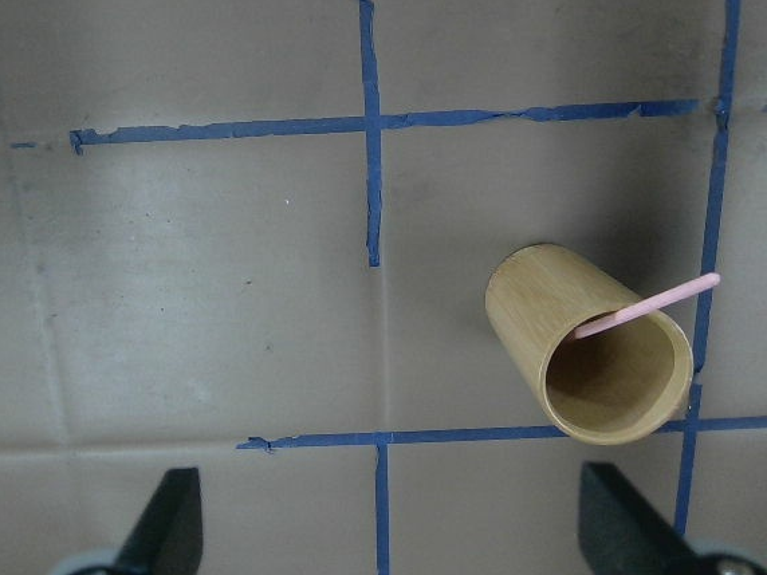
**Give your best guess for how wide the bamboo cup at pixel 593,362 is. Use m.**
Approx. 0.08 metres.

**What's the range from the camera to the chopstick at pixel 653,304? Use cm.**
Approx. 31 centimetres.

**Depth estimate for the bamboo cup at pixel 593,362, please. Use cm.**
Approx. 41 centimetres.

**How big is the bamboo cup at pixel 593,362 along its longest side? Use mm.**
Approx. 144 millimetres.

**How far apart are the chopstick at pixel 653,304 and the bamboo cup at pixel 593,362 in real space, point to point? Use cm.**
Approx. 11 centimetres.

